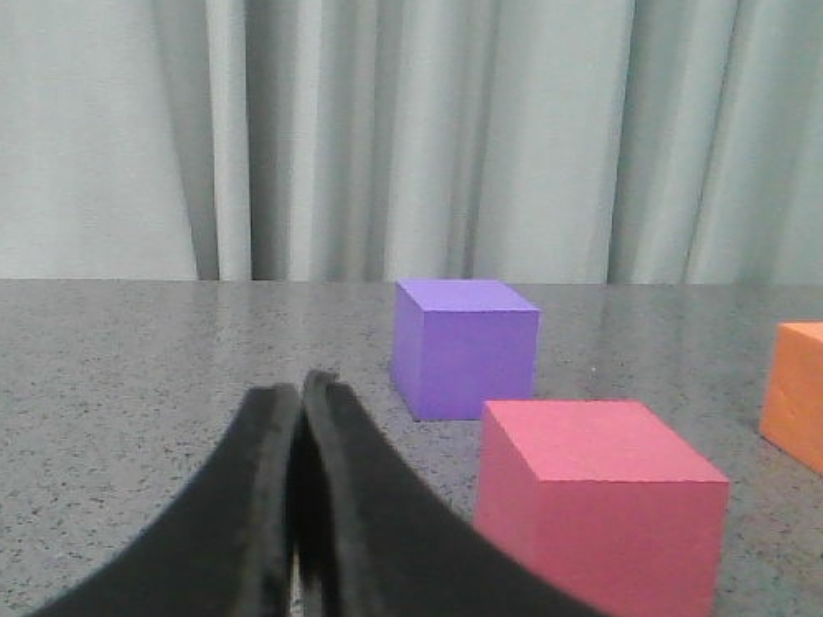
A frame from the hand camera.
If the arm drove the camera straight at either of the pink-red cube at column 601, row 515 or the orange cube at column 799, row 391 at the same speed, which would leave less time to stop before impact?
The pink-red cube.
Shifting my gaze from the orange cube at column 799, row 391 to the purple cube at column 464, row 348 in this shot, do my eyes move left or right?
Left.
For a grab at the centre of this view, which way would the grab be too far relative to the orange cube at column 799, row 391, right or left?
Left.
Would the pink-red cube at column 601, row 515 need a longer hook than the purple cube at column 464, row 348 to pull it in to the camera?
No.
